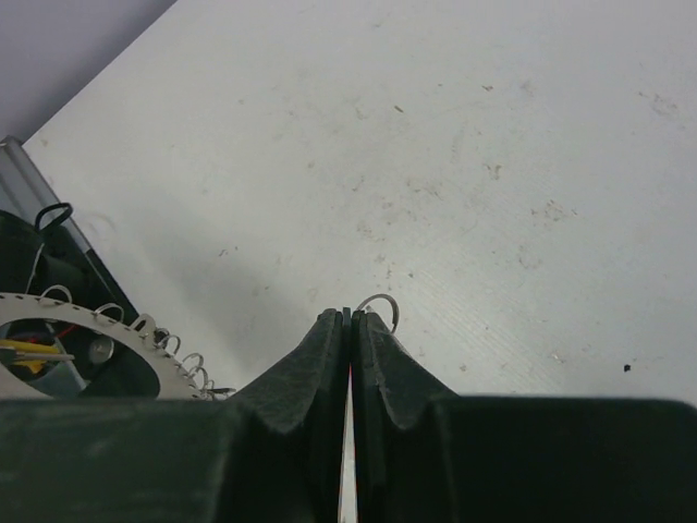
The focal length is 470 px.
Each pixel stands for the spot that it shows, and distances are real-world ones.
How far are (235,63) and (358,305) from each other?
35.7cm

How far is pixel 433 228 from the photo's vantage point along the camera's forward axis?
443 millimetres

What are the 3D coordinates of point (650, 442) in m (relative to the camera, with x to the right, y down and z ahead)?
(0.021, 0.013, 0.033)

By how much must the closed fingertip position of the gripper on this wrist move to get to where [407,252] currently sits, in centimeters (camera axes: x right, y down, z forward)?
(5.5, -2.7, 29.3)

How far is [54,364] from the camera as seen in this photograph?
0.507m

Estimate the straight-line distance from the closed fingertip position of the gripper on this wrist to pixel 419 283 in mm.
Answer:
286

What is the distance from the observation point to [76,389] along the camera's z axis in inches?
19.30

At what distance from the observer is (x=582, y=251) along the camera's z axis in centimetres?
39.8

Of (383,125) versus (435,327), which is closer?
(435,327)

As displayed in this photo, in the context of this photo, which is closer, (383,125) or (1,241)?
(1,241)

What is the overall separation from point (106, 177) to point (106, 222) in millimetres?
65

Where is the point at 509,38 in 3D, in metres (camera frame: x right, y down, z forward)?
(0.170, -0.235, 0.492)

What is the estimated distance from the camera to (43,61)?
61.8 centimetres

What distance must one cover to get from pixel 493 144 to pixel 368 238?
0.152 metres

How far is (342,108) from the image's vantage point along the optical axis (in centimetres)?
51.9

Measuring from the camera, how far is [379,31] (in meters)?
0.543

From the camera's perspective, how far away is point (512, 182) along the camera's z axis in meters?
0.436

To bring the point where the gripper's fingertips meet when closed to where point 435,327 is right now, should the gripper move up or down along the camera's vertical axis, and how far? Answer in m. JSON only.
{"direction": "down", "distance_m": 0.039}

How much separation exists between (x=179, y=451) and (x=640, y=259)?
433mm

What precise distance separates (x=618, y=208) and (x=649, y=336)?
112mm

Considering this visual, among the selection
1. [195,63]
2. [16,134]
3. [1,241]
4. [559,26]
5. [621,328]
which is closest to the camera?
[621,328]

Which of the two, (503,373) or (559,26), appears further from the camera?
(559,26)

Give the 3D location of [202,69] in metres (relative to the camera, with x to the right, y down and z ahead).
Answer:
(-0.186, -0.245, 0.602)

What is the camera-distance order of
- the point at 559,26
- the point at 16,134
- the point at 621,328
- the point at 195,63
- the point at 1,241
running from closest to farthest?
1. the point at 621,328
2. the point at 1,241
3. the point at 559,26
4. the point at 195,63
5. the point at 16,134

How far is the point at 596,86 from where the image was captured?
0.446 metres

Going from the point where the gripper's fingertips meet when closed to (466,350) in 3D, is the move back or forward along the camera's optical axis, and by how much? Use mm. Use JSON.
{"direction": "forward", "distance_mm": 248}

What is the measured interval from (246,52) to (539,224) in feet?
1.355
